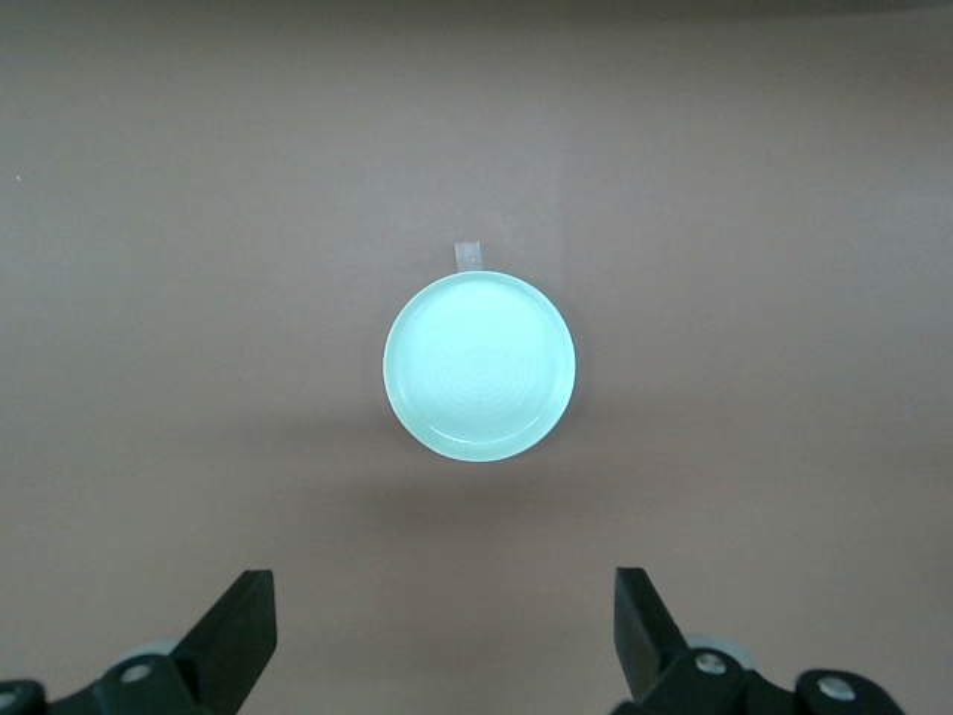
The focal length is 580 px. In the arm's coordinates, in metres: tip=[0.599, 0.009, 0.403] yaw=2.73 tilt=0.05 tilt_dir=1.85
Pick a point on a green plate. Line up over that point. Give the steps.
Green plate: at (478, 353)
Spot straight below the gripper: (457, 374)
Gap right in the picture ≈ 0.021 m
Gap up in the picture ≈ 0.019 m
Picture right, in the arm's axes = (cos(yaw), sin(yaw)) = (cos(2.73), sin(2.73)) = (-0.916, 0.400)
Picture up, in the arm's axes = (-sin(yaw), cos(yaw)) = (-0.400, -0.916)
Move = gap right * picture right + gap up * picture up = 0.021 * (-0.916, 0.400) + 0.019 * (-0.400, -0.916) = (-0.027, -0.009) m
Target = tip + move = (0.599, 0.009) + (-0.027, -0.009) = (0.572, 0.000) m
Length of the move = sqrt((-0.027)^2 + (-0.009)^2) = 0.028 m
Lined up before the move (within 0.02 m)? 0.028 >= 0.02, so no
